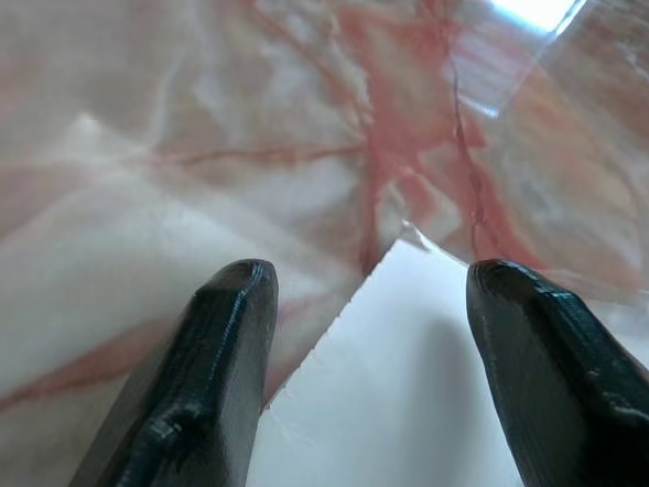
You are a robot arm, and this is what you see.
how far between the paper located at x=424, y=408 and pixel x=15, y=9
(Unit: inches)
roughly 7.1 in
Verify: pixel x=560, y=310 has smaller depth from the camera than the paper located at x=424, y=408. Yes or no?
yes
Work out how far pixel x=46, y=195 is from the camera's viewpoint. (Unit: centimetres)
roughly 11.3 cm
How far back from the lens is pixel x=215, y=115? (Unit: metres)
roughly 0.151 m
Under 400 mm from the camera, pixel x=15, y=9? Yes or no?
yes
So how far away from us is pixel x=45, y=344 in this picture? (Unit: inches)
roughly 3.6 in
